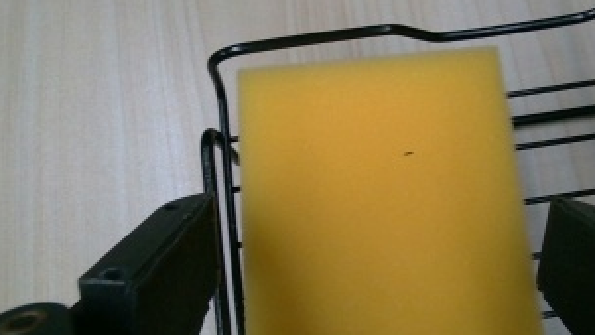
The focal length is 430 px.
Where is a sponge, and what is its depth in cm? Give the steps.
Location: (389, 245)
Opposite edges: (245, 247), (525, 234)
Size in pixels = √((525 − 245)² + (247 − 234)²) = 280 px
Real size ≈ 6.5 cm
Distance from the camera = focal length × real size ÷ size in pixels = 430 × 6.5 ÷ 280 = 10.0 cm
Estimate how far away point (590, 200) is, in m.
0.169
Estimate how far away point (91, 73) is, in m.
0.189
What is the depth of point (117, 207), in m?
0.177
